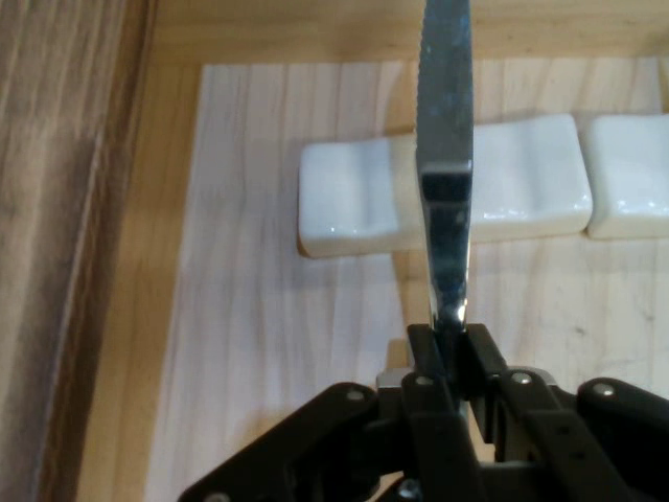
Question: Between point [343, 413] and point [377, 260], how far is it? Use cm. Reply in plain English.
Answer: Around 12.7 centimetres.

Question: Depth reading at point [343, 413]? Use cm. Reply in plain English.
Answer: Around 12.6 centimetres.

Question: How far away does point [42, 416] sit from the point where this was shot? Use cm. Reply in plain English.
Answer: Roughly 13.9 centimetres.

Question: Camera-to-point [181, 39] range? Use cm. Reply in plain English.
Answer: It's 26.7 centimetres away.

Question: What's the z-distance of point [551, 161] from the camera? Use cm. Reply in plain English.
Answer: Looks like 22.9 centimetres.

